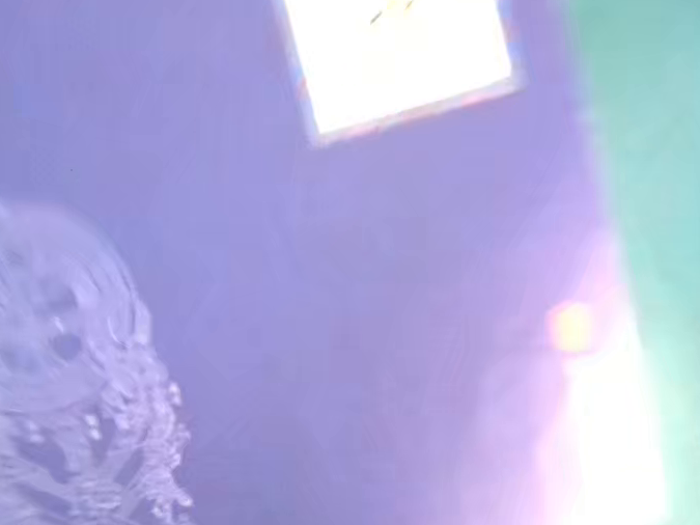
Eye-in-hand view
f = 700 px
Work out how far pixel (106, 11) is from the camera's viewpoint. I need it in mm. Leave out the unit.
136

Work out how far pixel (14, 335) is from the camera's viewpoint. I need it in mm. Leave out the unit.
130

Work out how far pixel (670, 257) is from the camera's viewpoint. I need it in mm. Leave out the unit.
186

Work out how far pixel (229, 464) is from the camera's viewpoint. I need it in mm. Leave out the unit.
136

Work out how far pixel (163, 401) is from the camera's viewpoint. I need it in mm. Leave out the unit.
134

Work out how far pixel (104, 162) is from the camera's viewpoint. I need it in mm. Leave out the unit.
133

